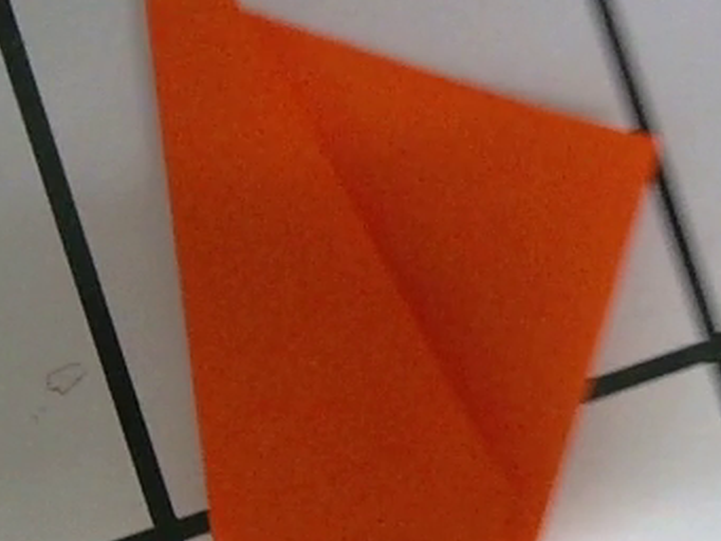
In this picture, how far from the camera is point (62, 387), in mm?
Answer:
~146 mm.
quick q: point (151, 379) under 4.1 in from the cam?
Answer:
No.
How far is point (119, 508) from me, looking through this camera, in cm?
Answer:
~14.4 cm.
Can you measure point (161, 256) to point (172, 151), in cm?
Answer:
~1.8 cm.
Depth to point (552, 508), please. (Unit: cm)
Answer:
~14.1 cm.
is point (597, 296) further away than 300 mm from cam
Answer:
No.
